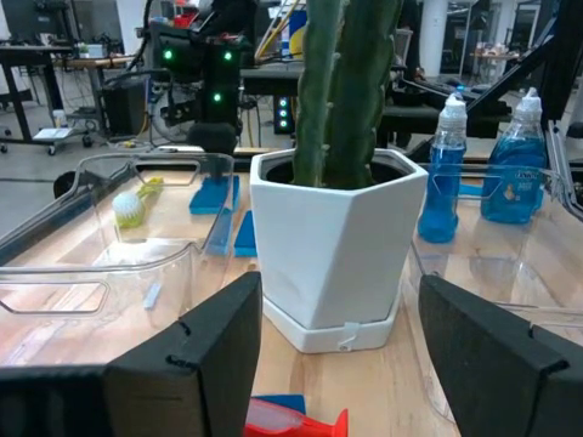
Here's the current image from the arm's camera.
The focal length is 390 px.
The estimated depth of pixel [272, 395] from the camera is 28.6cm.
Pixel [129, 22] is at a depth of 386.2cm.
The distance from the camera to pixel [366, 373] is 30.3cm.
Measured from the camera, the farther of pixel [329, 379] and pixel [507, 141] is pixel [507, 141].
